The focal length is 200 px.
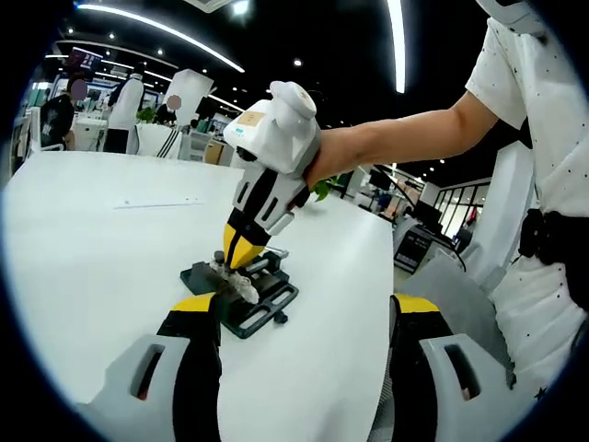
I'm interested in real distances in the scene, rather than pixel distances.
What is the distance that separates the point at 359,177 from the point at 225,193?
4.936 meters

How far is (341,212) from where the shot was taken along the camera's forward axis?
1.240 metres

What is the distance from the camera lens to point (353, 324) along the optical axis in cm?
28.9

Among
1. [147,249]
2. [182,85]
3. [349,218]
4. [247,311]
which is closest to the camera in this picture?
[247,311]

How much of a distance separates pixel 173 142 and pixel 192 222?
2.782ft

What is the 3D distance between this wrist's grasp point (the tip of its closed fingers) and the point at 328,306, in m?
0.231

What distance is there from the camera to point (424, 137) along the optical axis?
0.664 feet

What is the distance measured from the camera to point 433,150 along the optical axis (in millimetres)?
212

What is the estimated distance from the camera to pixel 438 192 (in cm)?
506.8

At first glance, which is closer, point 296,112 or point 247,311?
point 296,112

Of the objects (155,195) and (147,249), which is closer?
(147,249)

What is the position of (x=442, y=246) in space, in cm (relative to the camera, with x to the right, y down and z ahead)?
(196.3, 43.7, 220.2)

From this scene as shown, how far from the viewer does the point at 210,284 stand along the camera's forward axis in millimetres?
207

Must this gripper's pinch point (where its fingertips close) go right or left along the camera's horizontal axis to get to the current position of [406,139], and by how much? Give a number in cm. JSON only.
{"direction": "right", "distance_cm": 12.5}

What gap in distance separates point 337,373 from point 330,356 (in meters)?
0.028

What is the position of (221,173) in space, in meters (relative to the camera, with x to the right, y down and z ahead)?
(-0.463, -0.238, 1.033)

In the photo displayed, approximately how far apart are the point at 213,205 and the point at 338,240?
0.434 meters

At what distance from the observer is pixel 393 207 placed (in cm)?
442.8

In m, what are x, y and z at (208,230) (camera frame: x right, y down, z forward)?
(-0.210, 0.035, 0.401)

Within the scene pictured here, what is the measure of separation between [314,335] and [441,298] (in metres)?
0.251

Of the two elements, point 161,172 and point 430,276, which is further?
point 161,172

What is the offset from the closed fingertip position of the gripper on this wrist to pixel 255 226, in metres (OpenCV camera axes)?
(-0.054, -0.047, 0.092)

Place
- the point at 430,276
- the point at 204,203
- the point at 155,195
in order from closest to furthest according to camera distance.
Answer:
the point at 430,276 → the point at 155,195 → the point at 204,203

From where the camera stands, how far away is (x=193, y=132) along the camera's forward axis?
259.4 centimetres

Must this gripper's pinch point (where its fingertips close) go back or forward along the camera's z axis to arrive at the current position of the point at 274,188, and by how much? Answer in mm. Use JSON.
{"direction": "forward", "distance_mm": 85}

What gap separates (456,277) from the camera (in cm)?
28.5

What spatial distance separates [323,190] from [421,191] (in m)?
5.732
